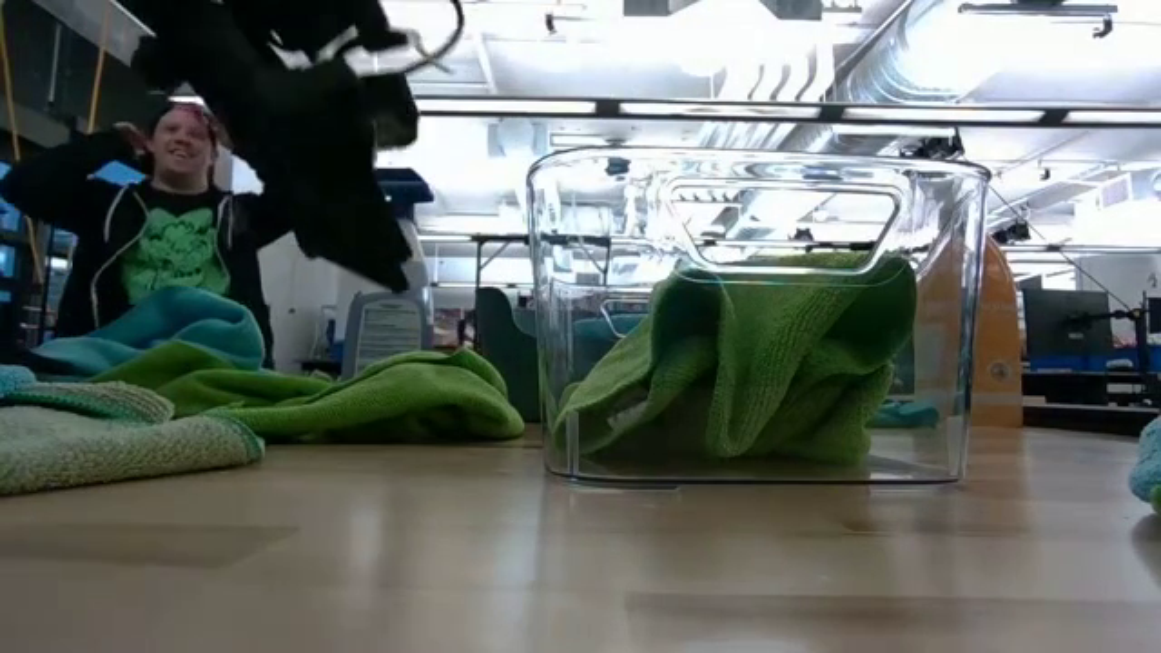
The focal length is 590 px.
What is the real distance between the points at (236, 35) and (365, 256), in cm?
15.2
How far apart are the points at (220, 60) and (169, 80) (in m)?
0.062
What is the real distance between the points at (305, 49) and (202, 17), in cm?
6.1
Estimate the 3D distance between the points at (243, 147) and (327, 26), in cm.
9.6
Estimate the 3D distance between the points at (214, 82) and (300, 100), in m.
0.109
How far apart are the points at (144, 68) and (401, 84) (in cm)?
15.6
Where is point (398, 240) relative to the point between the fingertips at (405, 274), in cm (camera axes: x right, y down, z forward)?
0.4, -1.8, -2.7
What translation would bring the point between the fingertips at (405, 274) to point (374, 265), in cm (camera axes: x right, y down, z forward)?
-2.8, -0.8, 2.2
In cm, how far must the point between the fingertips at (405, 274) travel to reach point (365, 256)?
4.4
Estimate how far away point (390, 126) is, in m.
0.404
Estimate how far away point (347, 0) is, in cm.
37.9
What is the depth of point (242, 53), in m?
0.361
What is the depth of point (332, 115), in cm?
33.4
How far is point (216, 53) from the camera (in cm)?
35.8
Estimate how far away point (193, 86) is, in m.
0.370
